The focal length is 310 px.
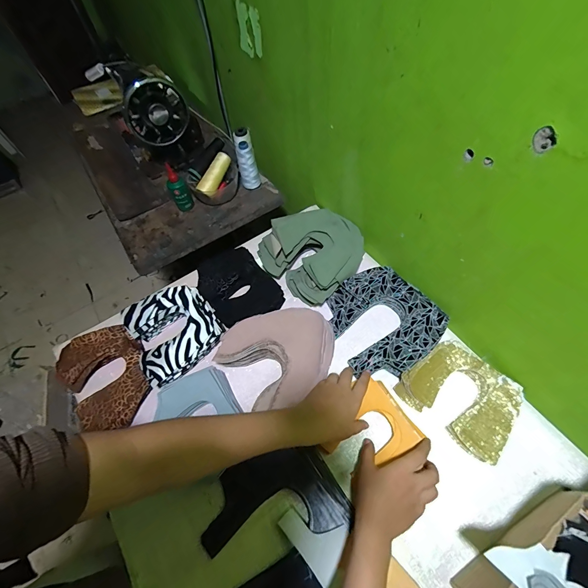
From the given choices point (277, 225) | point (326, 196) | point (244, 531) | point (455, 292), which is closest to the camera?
point (244, 531)

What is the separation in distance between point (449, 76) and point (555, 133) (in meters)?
0.124

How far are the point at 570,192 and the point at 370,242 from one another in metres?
0.345

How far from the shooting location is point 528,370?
46.6 centimetres

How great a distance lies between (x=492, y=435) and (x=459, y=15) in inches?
20.34

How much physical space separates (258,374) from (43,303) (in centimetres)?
154.0

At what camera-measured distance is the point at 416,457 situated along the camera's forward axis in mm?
406

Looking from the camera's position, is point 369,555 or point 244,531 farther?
point 244,531

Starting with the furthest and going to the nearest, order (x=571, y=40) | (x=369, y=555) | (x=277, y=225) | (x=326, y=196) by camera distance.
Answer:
1. (x=326, y=196)
2. (x=277, y=225)
3. (x=369, y=555)
4. (x=571, y=40)

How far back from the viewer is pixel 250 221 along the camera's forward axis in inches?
29.74

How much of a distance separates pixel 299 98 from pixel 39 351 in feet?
5.026

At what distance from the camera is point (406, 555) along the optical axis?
40.0 cm

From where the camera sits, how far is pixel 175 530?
0.425 metres

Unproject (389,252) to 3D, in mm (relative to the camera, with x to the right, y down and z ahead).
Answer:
(180, -79, 583)

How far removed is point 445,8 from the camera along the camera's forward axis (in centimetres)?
30.6

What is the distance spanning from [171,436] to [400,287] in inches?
17.29

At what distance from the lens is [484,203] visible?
0.371 metres

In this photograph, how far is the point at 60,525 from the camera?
0.249 m

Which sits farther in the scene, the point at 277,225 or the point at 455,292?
the point at 277,225

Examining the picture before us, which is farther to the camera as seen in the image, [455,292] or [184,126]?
[184,126]

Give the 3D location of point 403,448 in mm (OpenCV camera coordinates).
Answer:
(157, 222, 442)

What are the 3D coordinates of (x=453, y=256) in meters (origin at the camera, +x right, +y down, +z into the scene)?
(0.237, -0.055, 0.460)

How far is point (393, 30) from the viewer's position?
1.168 feet
